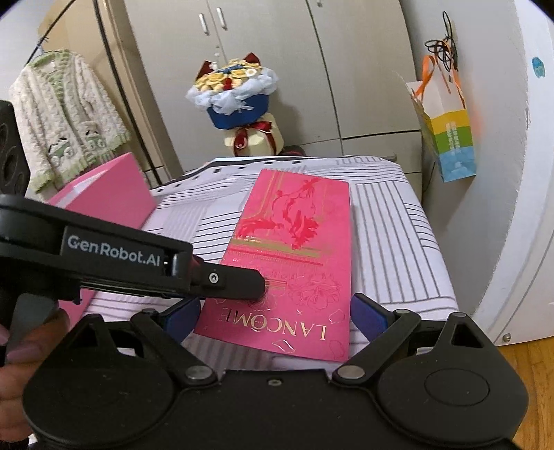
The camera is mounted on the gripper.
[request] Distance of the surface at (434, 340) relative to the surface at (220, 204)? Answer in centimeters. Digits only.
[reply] 31.8
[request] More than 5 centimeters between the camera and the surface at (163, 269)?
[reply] Yes.
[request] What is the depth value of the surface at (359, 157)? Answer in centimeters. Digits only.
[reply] 40.9
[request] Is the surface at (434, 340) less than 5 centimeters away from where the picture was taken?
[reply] No.
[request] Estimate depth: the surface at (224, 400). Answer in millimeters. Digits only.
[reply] 48
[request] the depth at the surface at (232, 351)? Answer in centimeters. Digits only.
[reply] 17.1
